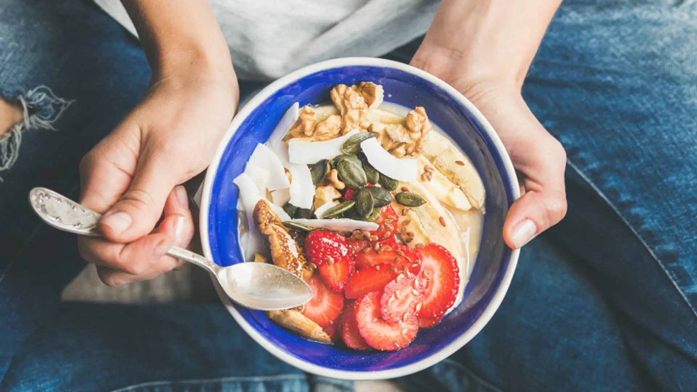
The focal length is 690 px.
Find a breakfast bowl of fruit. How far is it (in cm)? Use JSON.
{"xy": [365, 217], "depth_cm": 35.6}
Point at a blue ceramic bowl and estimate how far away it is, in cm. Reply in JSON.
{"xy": [446, 119], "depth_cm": 36.8}
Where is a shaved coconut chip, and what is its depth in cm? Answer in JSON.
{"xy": [338, 224], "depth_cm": 35.1}
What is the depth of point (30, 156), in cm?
41.6
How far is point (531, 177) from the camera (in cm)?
38.1
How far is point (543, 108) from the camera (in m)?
0.47
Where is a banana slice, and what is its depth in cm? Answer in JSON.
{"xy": [434, 228], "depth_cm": 36.7}
